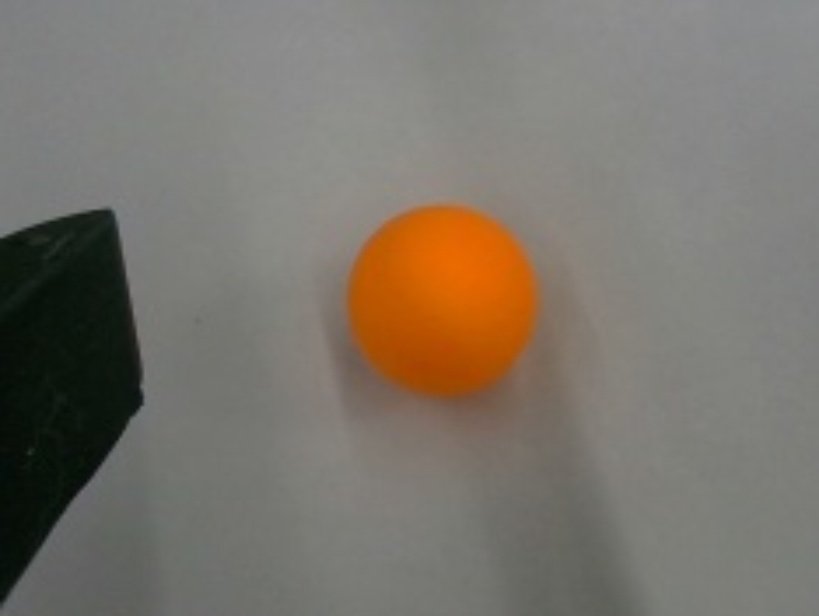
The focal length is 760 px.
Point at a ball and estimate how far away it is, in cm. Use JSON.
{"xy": [442, 299], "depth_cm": 15.0}
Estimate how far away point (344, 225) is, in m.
0.194
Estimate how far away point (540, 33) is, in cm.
22.2
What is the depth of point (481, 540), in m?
0.161
